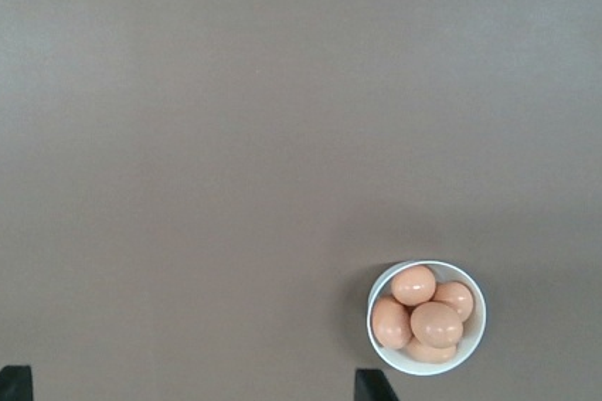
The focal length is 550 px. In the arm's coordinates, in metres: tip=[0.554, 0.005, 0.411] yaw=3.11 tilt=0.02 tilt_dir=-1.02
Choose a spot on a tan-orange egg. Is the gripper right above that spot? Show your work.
Tan-orange egg: at (415, 284)
Spot straight below the gripper: (225, 199)
Offset right in the image ≈ 0.188 m
Offset up in the image ≈ -0.080 m
Image right, in the arm's axes = (cos(yaw), sin(yaw)) = (cos(3.11), sin(3.11)) = (-1.000, 0.032)
Image up, in the arm's axes = (-sin(yaw), cos(yaw)) = (-0.032, -1.000)
Move = offset right * image right + offset up * image up = 0.188 * (-1.000, 0.032) + (-0.080) * (-0.032, -1.000) = (-0.185, 0.086) m
New position = tip + move = (0.554, 0.005) + (-0.185, 0.086) = (0.369, 0.091) m
Length of the move = sqrt((-0.185)^2 + 0.086^2) = 0.204 m
Lined up (within 0.02 m)? 0.204 >= 0.02, so no
